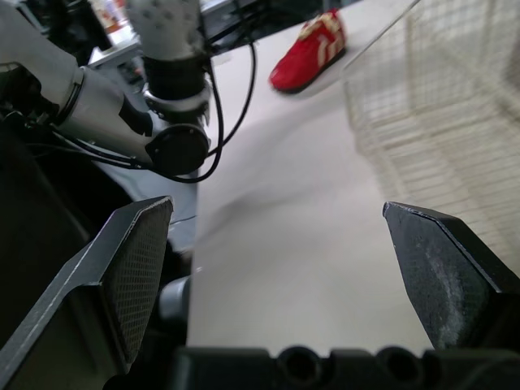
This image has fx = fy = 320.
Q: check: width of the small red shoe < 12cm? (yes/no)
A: yes
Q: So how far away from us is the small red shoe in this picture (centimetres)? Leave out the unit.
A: 49.7
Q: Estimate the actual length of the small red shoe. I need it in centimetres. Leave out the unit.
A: 15.9
